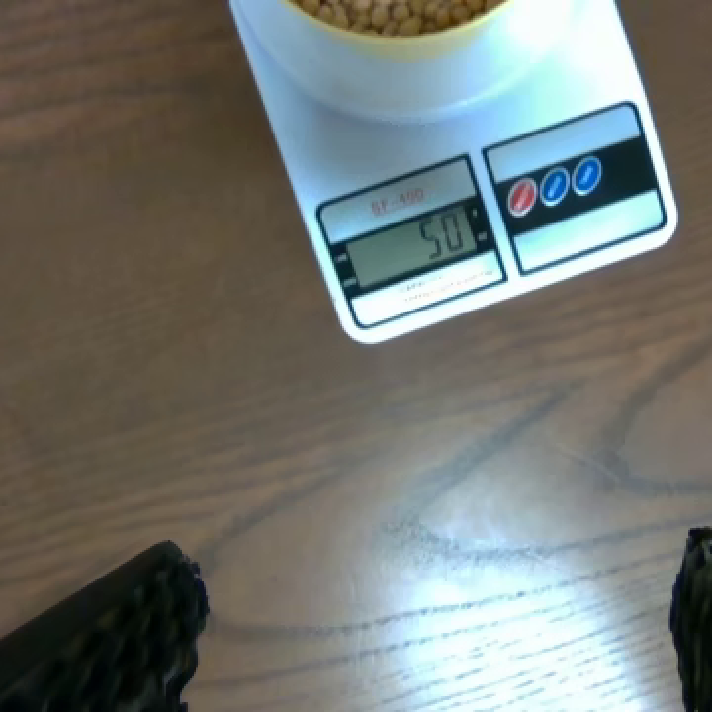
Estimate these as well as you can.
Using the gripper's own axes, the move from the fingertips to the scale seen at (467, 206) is 12 mm right, 10 mm up and 199 mm forward.
